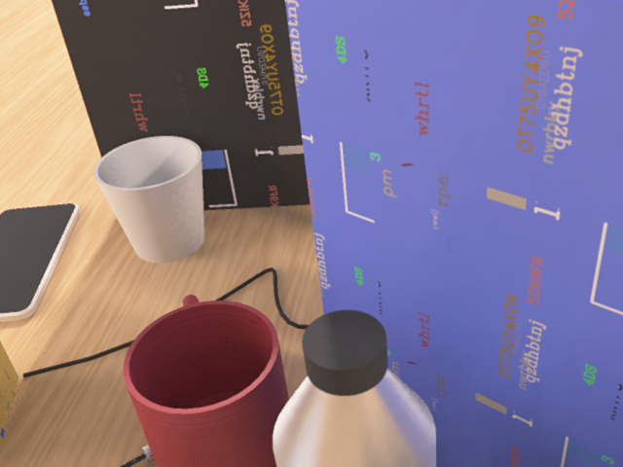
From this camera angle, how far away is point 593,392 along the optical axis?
269 mm

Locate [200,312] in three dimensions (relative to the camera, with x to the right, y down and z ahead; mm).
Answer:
(-66, 47, 410)

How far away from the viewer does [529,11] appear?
0.680ft

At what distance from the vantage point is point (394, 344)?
33.8cm

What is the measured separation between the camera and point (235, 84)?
0.563 m

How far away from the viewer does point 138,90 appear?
571 millimetres

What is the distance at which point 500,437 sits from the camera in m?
0.321

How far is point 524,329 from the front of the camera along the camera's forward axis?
0.276 meters

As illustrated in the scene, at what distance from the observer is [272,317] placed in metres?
0.511

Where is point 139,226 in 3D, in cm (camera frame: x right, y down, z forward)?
(-13.5, -0.6, 55.1)

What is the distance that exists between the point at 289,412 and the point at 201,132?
0.368 metres

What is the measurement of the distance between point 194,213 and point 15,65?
0.586 meters

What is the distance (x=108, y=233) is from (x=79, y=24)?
18.1cm

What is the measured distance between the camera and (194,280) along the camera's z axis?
556 mm

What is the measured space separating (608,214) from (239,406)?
0.672 ft

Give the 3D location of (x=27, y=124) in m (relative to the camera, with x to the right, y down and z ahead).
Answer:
(-0.336, -0.130, 0.831)
